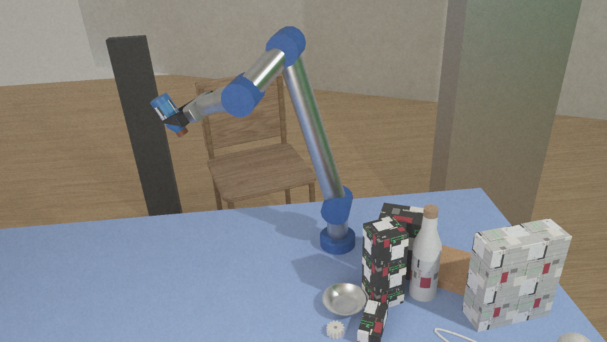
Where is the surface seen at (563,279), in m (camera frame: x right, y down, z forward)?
(1.182, 0.492, 2.129)

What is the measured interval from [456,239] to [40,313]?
3.384 ft

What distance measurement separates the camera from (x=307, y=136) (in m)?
1.073

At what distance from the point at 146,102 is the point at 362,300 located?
1.686m

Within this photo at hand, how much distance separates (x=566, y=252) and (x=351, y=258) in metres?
0.480

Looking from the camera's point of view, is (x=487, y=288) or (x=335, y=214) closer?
(x=487, y=288)

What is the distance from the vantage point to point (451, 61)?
1.950m

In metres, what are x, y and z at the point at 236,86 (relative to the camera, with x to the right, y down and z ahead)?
(-0.133, -0.166, 0.921)

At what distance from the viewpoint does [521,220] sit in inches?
89.76

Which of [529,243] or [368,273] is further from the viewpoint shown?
[368,273]

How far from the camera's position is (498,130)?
202.7cm

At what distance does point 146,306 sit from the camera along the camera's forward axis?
1.074m

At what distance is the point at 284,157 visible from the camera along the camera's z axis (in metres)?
2.304

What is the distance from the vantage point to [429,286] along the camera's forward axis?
102.6 cm

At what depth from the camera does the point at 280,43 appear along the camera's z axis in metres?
0.968

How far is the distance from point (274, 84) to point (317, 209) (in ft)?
3.435

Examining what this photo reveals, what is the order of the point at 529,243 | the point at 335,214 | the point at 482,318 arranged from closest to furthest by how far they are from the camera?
the point at 529,243 → the point at 482,318 → the point at 335,214

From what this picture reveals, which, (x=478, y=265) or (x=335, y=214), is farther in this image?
(x=335, y=214)

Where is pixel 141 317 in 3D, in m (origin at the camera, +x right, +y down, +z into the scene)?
(-0.361, 0.327, 1.044)

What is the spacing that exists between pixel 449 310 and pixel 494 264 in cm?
19.4

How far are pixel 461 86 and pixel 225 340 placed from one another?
1420mm

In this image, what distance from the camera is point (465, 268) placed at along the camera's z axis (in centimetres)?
110.7

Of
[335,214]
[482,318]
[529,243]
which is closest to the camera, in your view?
[529,243]
